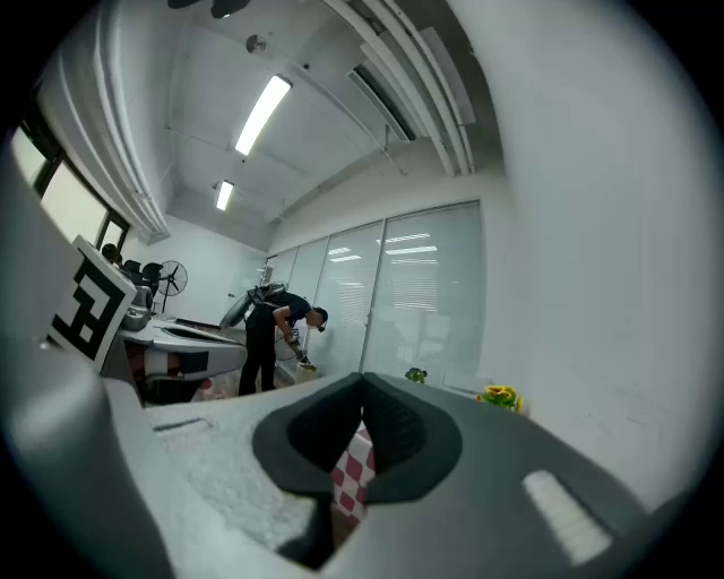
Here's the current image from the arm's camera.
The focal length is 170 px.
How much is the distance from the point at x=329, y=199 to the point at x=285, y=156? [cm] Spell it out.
one hundred eleven centimetres
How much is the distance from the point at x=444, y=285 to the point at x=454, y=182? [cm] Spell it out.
one hundred twelve centimetres
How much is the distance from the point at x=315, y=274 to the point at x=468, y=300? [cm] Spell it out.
two hundred twenty-one centimetres
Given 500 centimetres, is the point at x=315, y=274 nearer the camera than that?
yes
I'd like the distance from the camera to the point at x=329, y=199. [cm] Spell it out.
three hundred four centimetres
